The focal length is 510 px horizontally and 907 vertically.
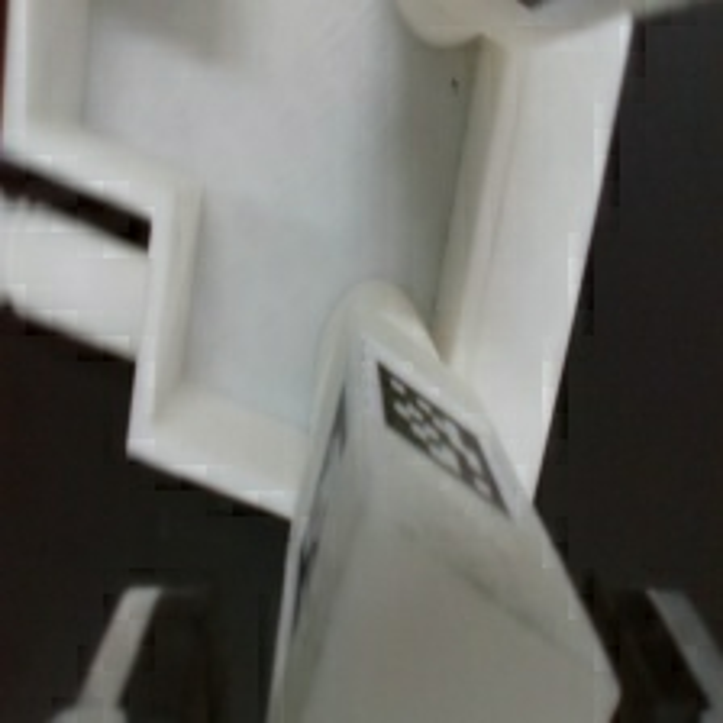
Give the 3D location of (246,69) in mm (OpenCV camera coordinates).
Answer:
(-30, -40, 127)

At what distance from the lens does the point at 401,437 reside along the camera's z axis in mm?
69

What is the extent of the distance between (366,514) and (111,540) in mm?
119

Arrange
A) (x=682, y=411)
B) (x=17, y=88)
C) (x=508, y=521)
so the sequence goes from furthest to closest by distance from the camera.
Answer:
1. (x=682, y=411)
2. (x=17, y=88)
3. (x=508, y=521)

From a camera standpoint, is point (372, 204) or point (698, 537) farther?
point (698, 537)

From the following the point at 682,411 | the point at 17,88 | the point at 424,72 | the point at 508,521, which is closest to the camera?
the point at 508,521

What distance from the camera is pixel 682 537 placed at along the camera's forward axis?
0.509 ft

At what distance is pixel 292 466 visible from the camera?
12.5cm

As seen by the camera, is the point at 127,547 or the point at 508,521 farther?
the point at 127,547

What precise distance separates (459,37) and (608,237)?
0.055 m

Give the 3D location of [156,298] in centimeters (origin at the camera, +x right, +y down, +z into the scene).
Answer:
(-4.4, -0.7, 10.8)

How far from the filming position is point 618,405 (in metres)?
0.148

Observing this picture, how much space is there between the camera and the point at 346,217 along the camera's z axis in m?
0.133

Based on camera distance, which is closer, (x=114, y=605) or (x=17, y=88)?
(x=17, y=88)

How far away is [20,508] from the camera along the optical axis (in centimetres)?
14.2

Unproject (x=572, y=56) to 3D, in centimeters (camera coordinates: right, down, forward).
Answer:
(4.2, -3.5, 10.5)

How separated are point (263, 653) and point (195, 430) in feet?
0.176

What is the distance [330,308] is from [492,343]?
44 mm

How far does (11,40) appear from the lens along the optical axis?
0.325 ft

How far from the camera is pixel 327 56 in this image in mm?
127

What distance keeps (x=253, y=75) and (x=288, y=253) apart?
26mm

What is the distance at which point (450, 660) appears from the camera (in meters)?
0.055
